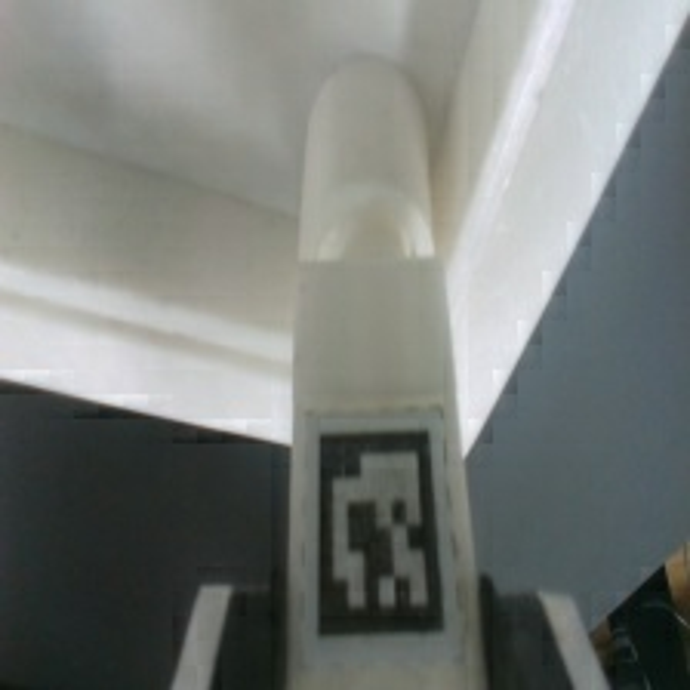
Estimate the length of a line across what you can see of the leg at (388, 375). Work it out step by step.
Real size ≈ 2.5 cm
Opposite edges: (294, 375), (451, 375)
Size in pixels = 451 - 294 = 157 px
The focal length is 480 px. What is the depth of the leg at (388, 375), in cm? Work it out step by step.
Depth = focal length · real size / size in pixels = 480 · 2.5 / 157 = 7.6 cm
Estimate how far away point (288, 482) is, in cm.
22.1
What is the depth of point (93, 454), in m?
0.209
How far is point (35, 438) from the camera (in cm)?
20.4
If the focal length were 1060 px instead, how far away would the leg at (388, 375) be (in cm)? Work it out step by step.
Depth = focal length · real size / size in pixels = 1060 · 2.5 / 157 = 16.9 cm
